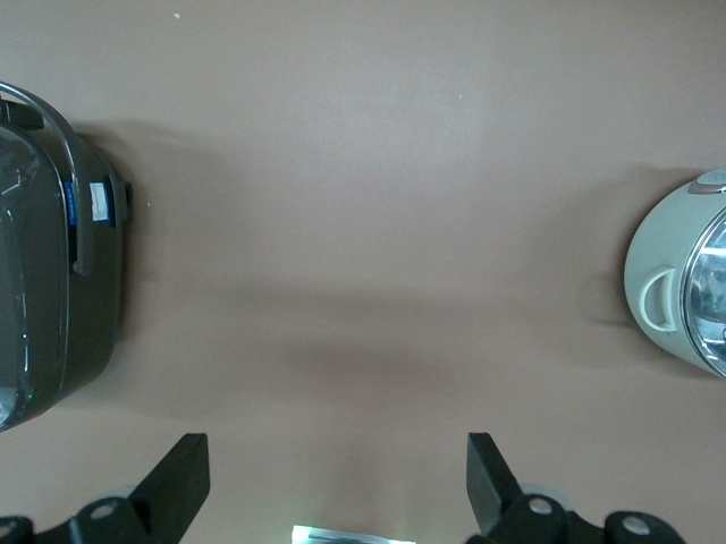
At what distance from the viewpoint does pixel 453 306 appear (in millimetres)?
610

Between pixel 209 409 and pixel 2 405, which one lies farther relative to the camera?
pixel 209 409

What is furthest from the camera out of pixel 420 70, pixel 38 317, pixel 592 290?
pixel 592 290

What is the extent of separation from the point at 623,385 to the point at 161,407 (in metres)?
0.673

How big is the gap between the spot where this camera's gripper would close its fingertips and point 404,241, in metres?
0.450

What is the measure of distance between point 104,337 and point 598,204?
67.0cm

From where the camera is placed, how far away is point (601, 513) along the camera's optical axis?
65.4cm

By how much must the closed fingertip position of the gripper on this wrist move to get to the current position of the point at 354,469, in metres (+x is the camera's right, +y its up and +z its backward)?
(-0.008, -0.227, -0.493)

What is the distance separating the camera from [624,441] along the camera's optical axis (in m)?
0.634

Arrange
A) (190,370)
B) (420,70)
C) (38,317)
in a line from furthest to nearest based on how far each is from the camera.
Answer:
(190,370), (420,70), (38,317)

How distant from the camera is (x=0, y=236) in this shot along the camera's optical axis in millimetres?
425

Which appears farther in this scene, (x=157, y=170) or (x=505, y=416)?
(x=505, y=416)

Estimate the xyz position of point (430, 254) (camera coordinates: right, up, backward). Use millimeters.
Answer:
(87, 31, -598)

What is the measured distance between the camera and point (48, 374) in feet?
1.587

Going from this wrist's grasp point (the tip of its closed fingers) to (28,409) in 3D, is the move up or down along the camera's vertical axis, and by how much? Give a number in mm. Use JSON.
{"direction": "down", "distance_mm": 85}

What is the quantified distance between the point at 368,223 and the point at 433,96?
0.601 feet

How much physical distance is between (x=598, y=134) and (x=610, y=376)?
1.096 feet

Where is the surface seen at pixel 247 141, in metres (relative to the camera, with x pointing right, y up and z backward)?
(-0.157, 0.180, -0.581)

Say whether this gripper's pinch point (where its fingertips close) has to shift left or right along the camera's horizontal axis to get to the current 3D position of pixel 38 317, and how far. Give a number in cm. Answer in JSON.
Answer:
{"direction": "left", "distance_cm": 33.4}

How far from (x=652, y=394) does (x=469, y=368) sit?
265 millimetres

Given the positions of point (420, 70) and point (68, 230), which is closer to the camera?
point (68, 230)

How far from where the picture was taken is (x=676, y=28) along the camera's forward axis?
21.12 inches

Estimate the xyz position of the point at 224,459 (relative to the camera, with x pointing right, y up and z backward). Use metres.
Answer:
(-0.216, -0.278, -0.664)

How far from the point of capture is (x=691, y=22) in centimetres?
53.4

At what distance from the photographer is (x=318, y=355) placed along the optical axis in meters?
0.629

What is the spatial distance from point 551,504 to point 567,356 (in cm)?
56.8

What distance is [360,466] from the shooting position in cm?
65.6
